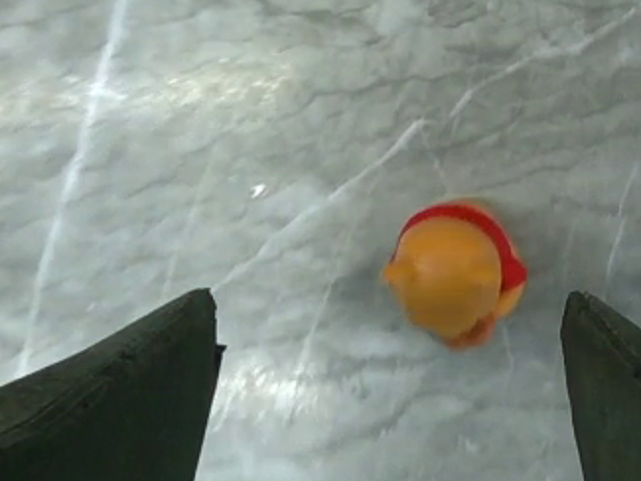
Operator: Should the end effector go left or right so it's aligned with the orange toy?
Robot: Right.
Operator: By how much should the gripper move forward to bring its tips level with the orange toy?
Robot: Approximately 1.0cm.
